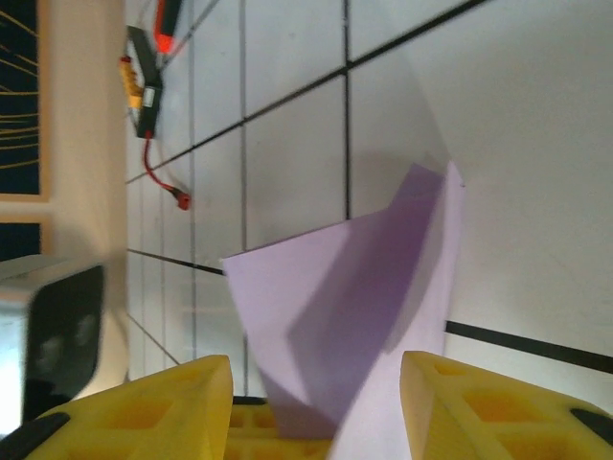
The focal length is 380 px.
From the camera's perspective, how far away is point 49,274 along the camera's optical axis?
110 millimetres

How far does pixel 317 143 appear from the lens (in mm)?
178

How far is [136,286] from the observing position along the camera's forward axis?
53.0 cm

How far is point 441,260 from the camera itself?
117mm

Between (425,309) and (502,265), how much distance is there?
0.026 meters

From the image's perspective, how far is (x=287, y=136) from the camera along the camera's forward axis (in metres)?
0.200

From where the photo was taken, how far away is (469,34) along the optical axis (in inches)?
4.51

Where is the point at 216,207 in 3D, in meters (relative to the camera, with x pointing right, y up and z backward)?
(-0.066, 0.020, -0.281)

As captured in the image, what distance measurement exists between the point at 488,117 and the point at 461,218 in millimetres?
31

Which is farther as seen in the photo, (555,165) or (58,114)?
(58,114)

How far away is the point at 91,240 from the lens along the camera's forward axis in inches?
23.93

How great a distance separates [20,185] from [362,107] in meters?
0.602

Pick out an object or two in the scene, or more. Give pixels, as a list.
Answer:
- paper plane (354, 316)

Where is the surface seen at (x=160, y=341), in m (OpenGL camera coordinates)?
(-0.164, -0.121, -0.425)

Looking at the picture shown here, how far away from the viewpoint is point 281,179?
8.10 inches

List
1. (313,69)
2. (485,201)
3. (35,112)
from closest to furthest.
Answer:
(485,201), (313,69), (35,112)

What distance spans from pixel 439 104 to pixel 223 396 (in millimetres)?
109

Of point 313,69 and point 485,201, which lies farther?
point 313,69
